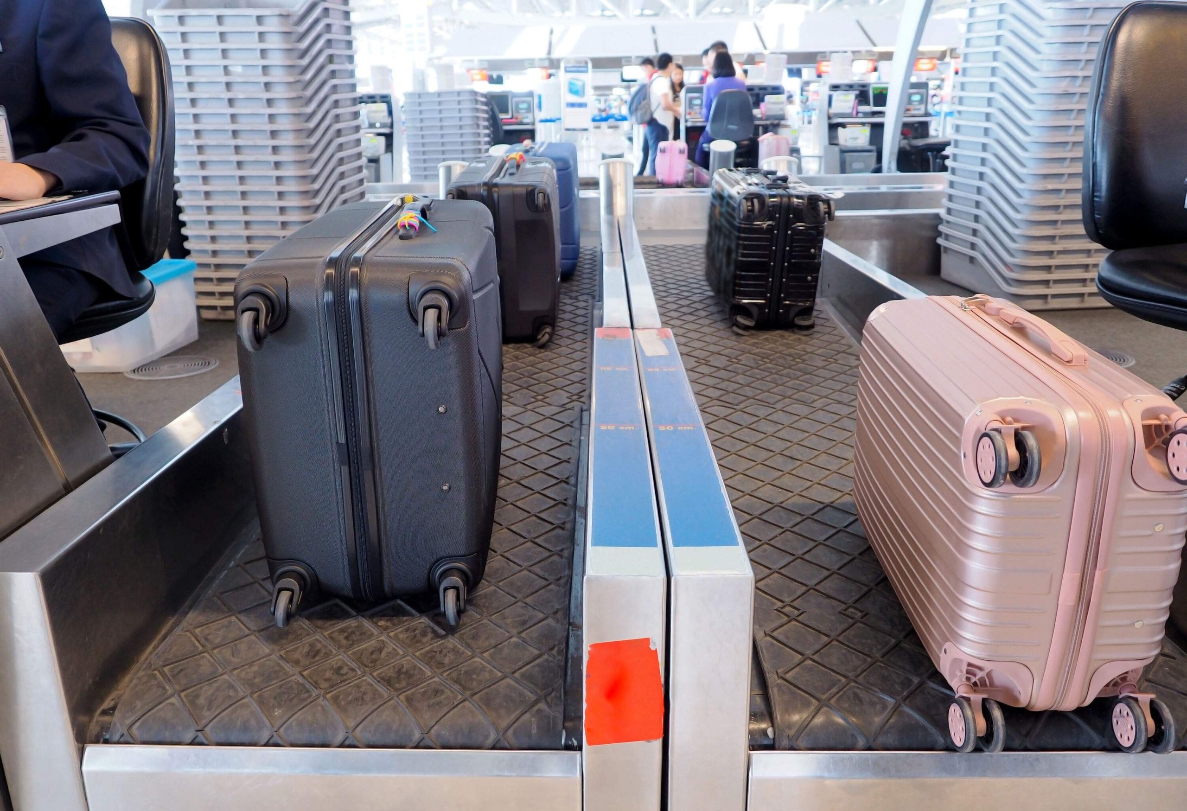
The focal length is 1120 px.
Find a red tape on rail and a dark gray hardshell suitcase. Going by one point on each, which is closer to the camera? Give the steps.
Red tape on rail: pixel (623, 692), depth ≈ 120.9 cm
Dark gray hardshell suitcase: pixel (374, 404), depth ≈ 141.3 cm
Comparison: 120.9 < 141.3
Closer to the camera: red tape on rail
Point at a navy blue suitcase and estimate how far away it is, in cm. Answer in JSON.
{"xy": [566, 200], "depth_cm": 319.0}
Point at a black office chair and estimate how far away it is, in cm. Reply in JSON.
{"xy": [139, 195], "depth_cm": 190.1}
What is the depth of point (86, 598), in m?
1.34
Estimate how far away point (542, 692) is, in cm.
137.1
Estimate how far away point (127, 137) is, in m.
1.81
